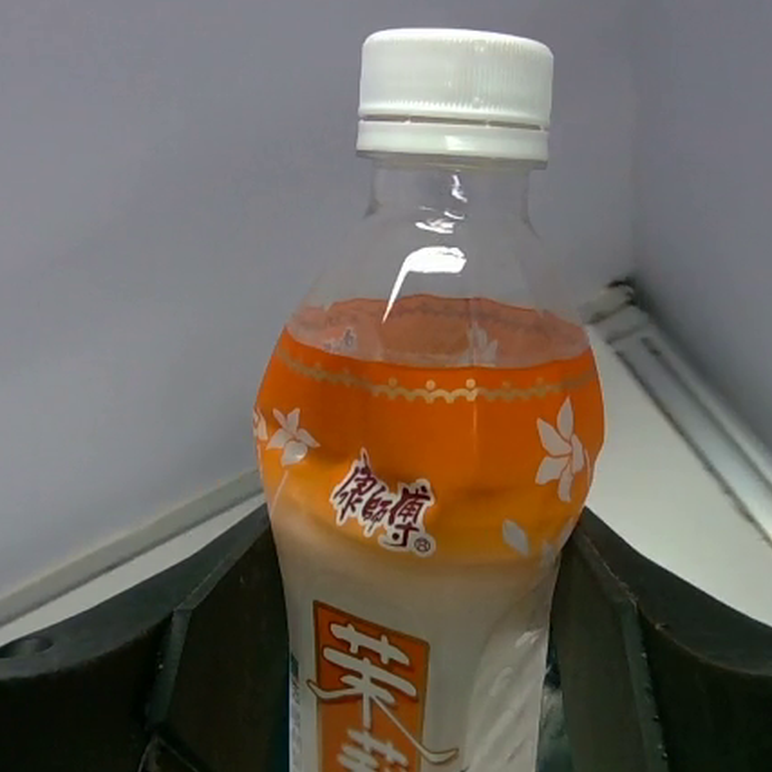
What is the maximum extent of the white cap, in millimeters?
30 mm
Looking at the picture, what's the actual width of the white cap, in millimeters?
17 mm
How far apart are the white cap located at (454, 93) and the white-capped orange bottle located at (431, 427) in real space, point to point, in millimeters?
49 mm
